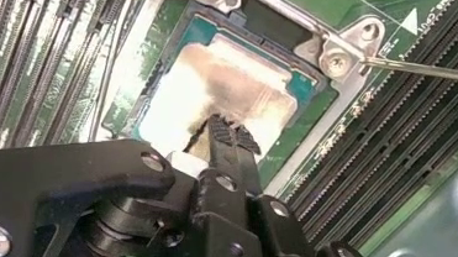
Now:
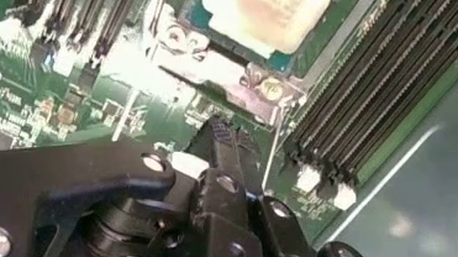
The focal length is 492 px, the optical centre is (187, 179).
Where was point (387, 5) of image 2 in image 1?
[346, 130]
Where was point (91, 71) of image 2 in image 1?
hidden
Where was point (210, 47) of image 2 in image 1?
hidden
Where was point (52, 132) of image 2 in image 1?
out of view
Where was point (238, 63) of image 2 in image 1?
hidden
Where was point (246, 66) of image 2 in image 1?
hidden
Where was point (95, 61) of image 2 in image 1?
hidden
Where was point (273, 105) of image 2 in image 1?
hidden
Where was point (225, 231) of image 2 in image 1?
on the gripper
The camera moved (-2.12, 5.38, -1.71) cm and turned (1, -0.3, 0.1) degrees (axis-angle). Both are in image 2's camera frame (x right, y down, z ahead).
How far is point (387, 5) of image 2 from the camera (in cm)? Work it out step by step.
In image 1: (346, 130)
Lens distortion: small
With the camera's turn undone = (346, 130) rotated by (-1, 0.3, -0.1) degrees = (349, 138)
Parallax in y = 138 - 5 = 133 px
Pixels from centre = 138 - 179 = -41 px
Depth = (focal length · move down - pixels from centre · move ahead) / parallax = (492 · 5.38 - (-41) · (-1.71)) / 133 = (2646.96 - 70.11) / 133 = 2576.85 / 133 = 19.4 cm
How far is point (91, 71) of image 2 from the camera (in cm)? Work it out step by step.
In image 1: hidden, so can't triangulate
Depth ≈ 20.9 cm
